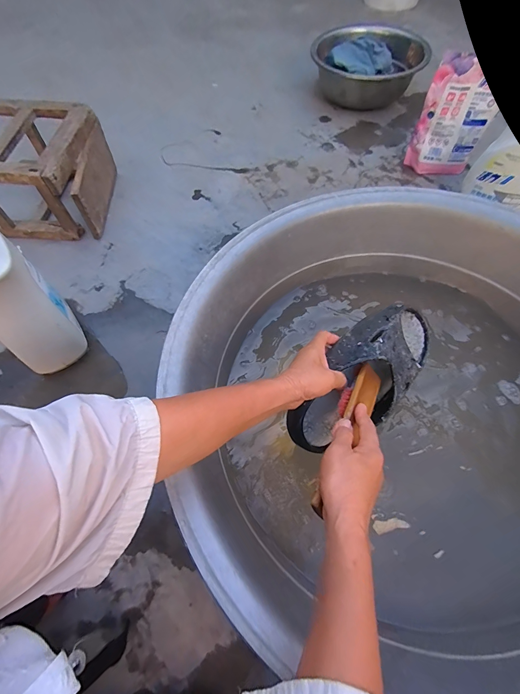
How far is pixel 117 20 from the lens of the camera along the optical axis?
129.9 centimetres

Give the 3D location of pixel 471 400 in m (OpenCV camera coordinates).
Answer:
(0.354, 0.090, 0.546)

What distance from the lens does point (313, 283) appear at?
695mm

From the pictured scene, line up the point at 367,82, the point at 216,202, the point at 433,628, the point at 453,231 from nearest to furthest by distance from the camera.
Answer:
the point at 433,628 < the point at 453,231 < the point at 216,202 < the point at 367,82

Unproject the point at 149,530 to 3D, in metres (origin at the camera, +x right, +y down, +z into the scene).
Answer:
(-0.189, 0.313, 0.544)

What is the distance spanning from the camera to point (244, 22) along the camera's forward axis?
1.401m

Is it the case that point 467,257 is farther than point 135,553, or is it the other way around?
point 467,257

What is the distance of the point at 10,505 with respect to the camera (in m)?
0.175

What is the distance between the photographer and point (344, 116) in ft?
3.676

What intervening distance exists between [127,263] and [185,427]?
0.664 meters

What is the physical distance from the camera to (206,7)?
146.8 cm

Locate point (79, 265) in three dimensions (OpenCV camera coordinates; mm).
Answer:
(-464, -209, 821)

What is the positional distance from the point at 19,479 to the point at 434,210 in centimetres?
70.2

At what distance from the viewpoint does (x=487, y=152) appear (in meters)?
0.807

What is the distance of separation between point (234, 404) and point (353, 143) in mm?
1069

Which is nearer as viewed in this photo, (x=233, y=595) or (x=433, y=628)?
(x=233, y=595)

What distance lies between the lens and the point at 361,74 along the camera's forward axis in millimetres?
1032

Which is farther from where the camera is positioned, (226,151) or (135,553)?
(226,151)

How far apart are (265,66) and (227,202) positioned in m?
0.769

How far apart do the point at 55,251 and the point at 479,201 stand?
3.168 ft

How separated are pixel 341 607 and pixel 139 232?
0.895 metres

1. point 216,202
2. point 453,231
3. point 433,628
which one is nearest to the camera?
point 433,628

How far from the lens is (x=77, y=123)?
781 millimetres
